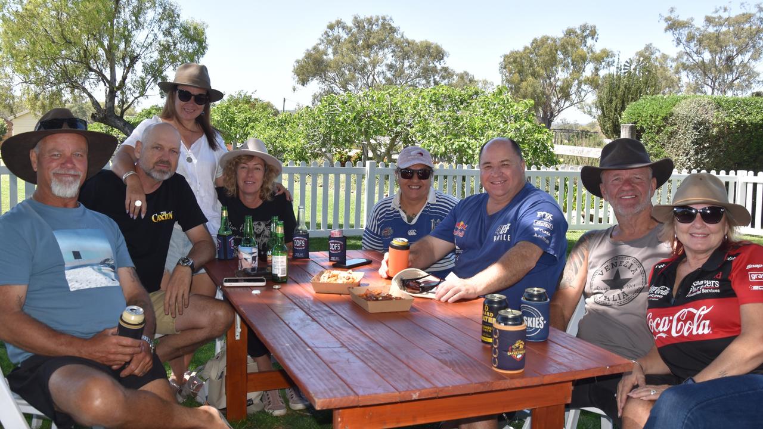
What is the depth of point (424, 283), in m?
2.90
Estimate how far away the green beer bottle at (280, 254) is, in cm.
310.0
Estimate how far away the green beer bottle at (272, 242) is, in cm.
343.2
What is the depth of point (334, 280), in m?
2.87
